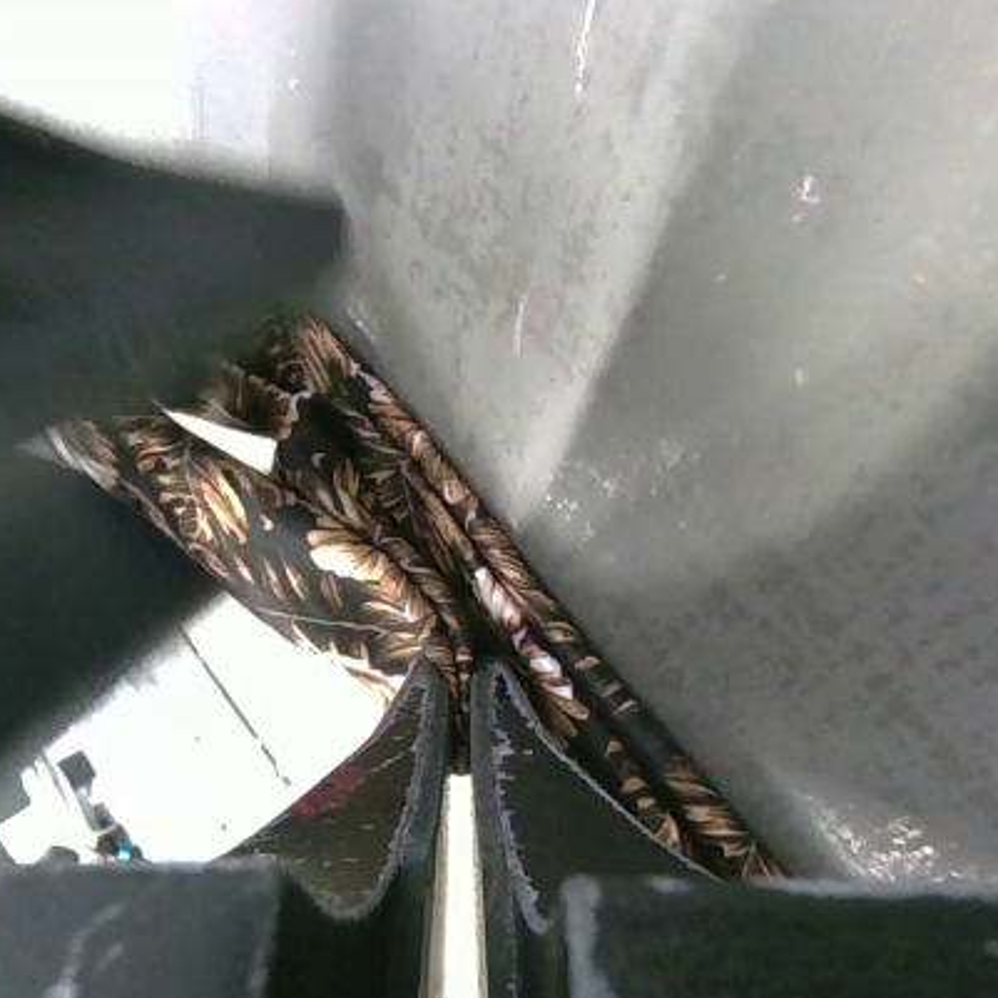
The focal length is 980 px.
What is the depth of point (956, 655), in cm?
8.5
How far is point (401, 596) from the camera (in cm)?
13.4
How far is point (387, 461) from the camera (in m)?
0.139
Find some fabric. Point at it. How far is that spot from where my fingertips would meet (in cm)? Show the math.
Where the fingertips would meet: pixel (465, 678), depth ≈ 14.9 cm
Fabric: pixel (359, 548), depth ≈ 13.5 cm
Forward = object depth - fingertip depth = 13.5 - 14.9 = -1.4 cm
Right of the fingertips ≈ -1.4 cm
Down from the fingertips ≈ -2.0 cm
Distance = √(forward² + right² + down²) = √((-1.4)² + (-1.4)² + (-2.0)²) = 2.8 cm
